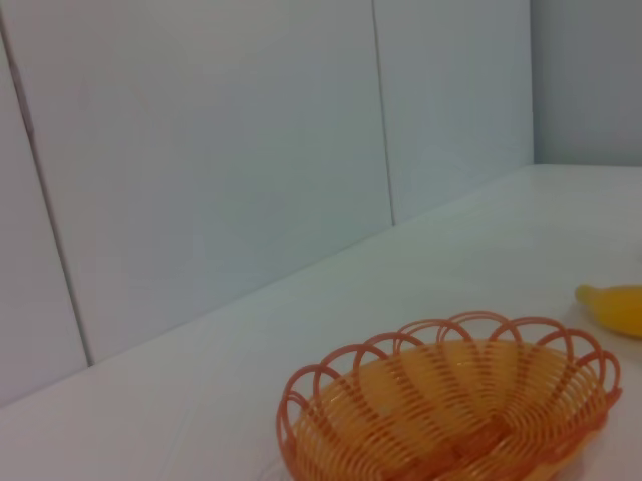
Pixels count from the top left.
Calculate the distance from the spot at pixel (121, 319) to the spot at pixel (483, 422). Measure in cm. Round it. 29cm
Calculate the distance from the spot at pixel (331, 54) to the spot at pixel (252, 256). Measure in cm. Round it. 21cm
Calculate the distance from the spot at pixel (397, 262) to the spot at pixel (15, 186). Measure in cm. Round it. 35cm
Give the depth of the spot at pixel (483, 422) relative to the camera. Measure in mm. 326mm
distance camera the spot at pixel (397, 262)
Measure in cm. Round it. 61cm
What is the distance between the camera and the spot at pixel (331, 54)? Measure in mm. 596mm
